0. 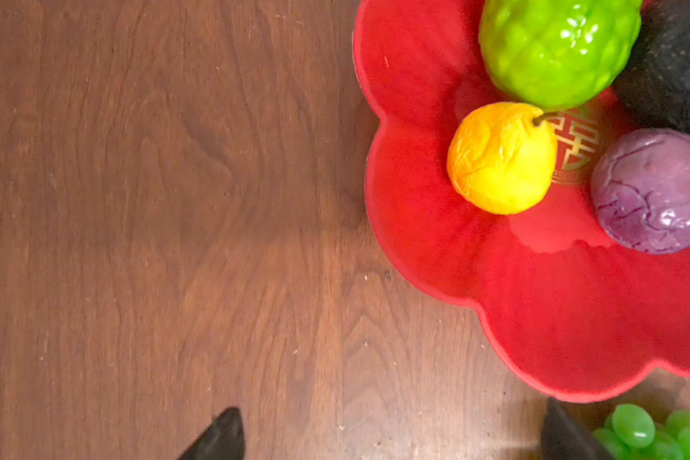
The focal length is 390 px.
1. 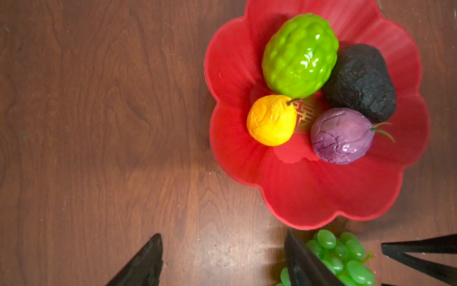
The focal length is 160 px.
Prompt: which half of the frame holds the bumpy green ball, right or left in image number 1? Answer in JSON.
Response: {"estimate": "right"}

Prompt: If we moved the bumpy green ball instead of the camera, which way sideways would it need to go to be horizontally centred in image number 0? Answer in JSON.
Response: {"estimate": "left"}

